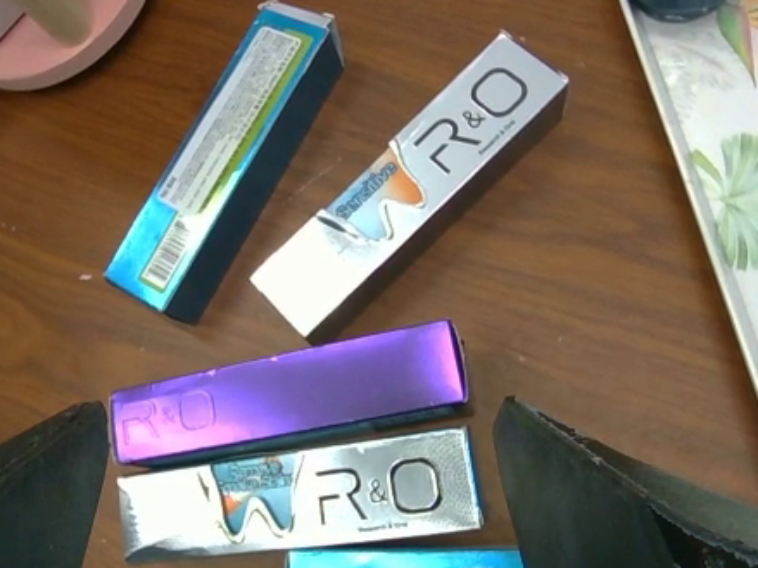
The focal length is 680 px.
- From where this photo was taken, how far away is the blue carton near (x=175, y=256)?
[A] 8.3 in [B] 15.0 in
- [B]
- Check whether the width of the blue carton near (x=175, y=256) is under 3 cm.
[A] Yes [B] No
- [B]
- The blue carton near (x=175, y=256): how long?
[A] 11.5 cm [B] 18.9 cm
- [B]
